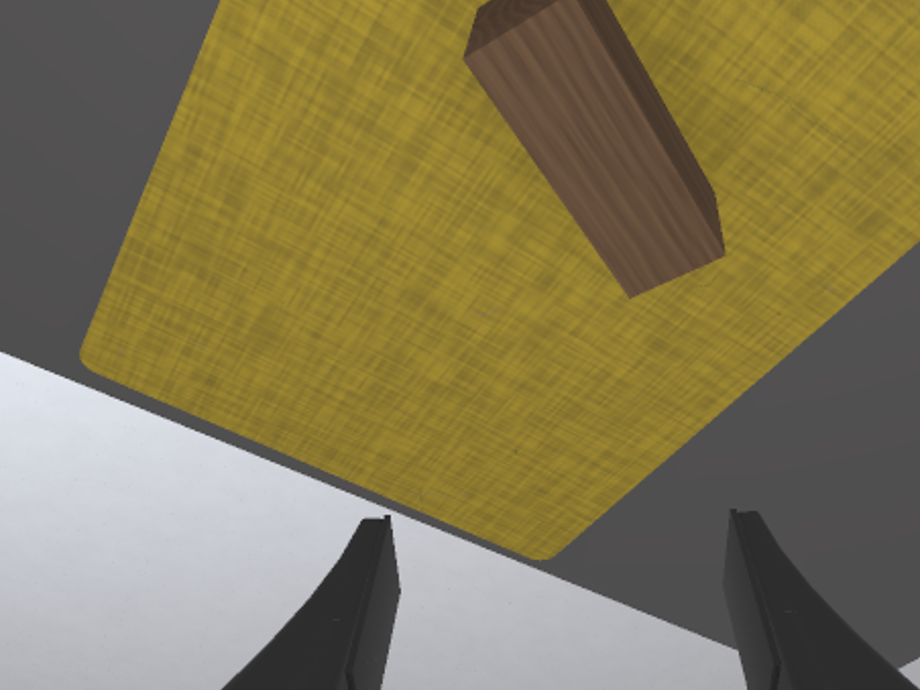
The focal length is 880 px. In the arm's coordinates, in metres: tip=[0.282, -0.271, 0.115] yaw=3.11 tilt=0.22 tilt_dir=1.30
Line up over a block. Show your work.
Block: pixel (595, 125)
Going straight down, the gripper lands at: (581, 97)
Gap right in the picture ≈ 0.004 m
Gap up in the picture ≈ -0.008 m
Picture right, in the arm's axes = (cos(yaw), sin(yaw)) = (cos(3.11), sin(3.11)) = (-1.000, 0.032)
Picture up, in the arm's axes = (-sin(yaw), cos(yaw)) = (-0.032, -1.000)
Move = gap right · picture right + gap up · picture up = 0.004 · (-1.000, 0.032) + (-0.008) · (-0.032, -1.000) = (-0.004, 0.008) m
Goal = tip + move = (0.282, -0.271) + (-0.004, 0.008) = (0.278, -0.263) m
Length of the move = √((-0.004)² + 0.008²) = 0.009 m
Lined up to begin with (within 0.02 m)? 0.009 < 0.02, so yes
